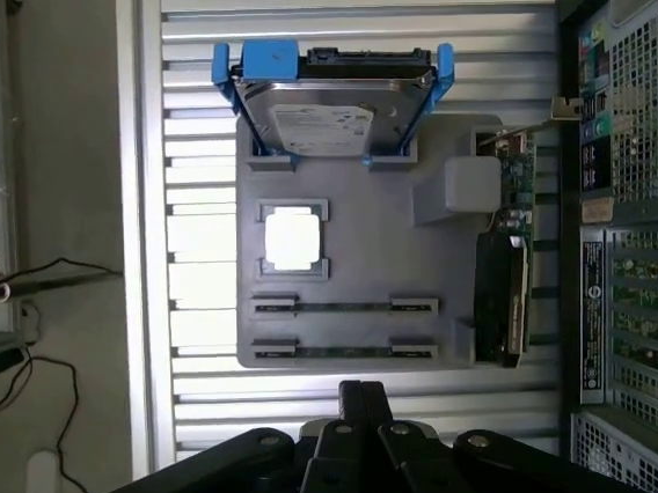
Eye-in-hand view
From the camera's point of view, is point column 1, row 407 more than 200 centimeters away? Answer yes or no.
no

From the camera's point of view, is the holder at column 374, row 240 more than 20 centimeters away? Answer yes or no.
yes

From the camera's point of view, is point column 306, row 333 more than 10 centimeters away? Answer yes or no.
yes

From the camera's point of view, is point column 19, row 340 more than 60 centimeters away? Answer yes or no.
yes

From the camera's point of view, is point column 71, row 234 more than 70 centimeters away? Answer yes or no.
yes

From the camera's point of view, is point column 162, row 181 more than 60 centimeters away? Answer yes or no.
no

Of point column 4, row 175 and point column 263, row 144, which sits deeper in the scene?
point column 4, row 175

